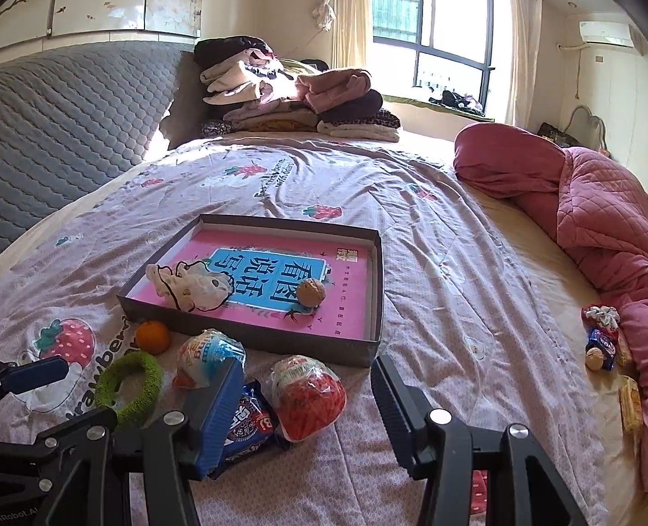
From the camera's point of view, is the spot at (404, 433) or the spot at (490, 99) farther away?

The spot at (490, 99) lies farther out.

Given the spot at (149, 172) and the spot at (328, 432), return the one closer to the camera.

The spot at (328, 432) is the nearer one.

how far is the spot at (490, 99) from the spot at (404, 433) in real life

150.8 inches or so.

